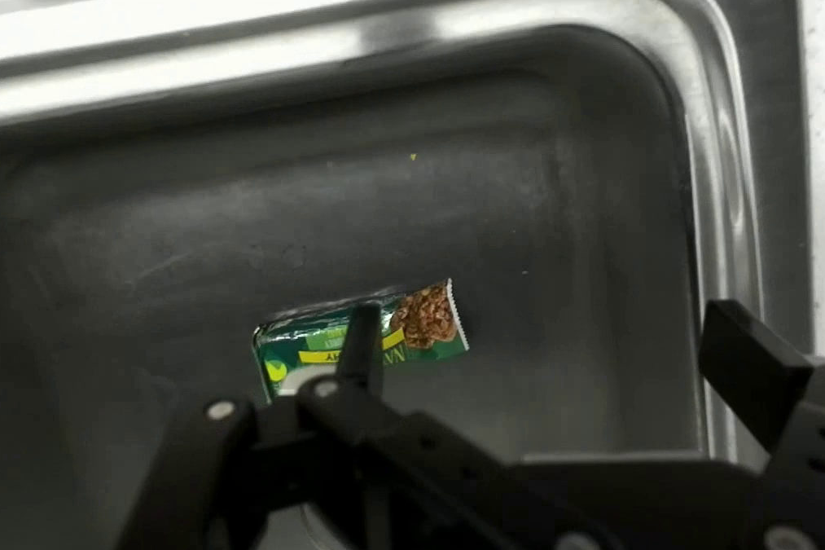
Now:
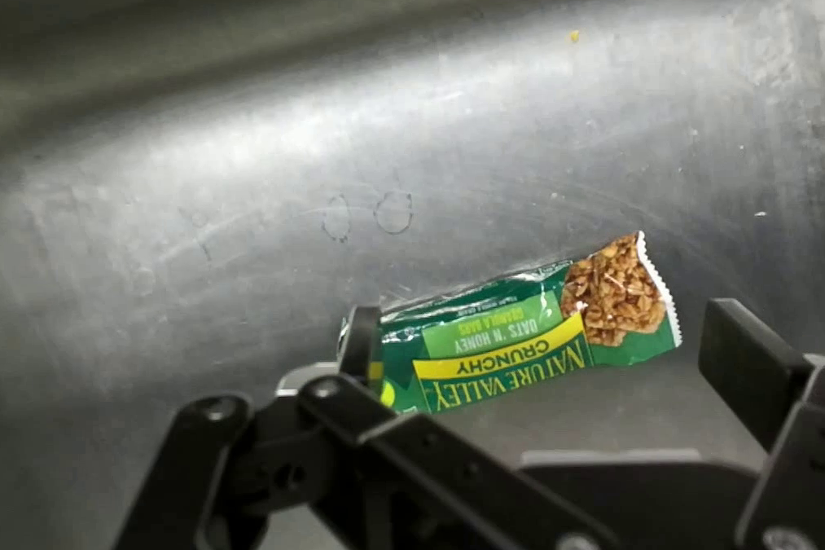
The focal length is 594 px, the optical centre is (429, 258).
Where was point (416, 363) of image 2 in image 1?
[300, 352]
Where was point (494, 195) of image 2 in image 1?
[359, 249]
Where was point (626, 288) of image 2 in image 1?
[434, 314]
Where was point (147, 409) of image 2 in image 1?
[126, 370]
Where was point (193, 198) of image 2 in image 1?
[163, 239]
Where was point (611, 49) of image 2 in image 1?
[435, 166]
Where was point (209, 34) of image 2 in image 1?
[178, 142]
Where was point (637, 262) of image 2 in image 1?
[444, 298]
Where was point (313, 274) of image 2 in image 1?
[240, 291]
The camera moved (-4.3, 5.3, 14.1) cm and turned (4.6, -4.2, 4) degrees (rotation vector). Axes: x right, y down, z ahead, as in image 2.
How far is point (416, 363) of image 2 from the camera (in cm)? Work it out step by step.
Same point in image 1: (300, 352)
Lens distortion: small
With the camera's turn undone = (300, 352) rotated by (-4.6, 4.2, -4) degrees = (352, 407)
Disparity in x = 352 - 416 = -64 px
Pixels from centre = 352 - 429 = -77 px
Depth = (focal length * move right - pixels from centre * move ahead) / disparity = (594 * (-4.3) - (-77) * 14.1) / (-64) = (-2554.2 - (-1085.7)) / (-64) = -1468.5 / (-64) = 22.9 cm
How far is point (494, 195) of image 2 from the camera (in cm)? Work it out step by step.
Same point in image 1: (359, 249)
Lens distortion: small
With the camera's turn undone = (359, 249) rotated by (-4.6, 4.2, -4) degrees = (404, 300)
Disparity in y = 300 - 195 = 105 px
Pixels from centre = 300 - 258 = 42 px
Depth = (focal length * move down - pixels from centre * move ahead) / disparity = (594 * 5.3 - 42 * 14.1) / 105 = (3148.2 - 592.2) / 105 = 2556 / 105 = 24.3 cm
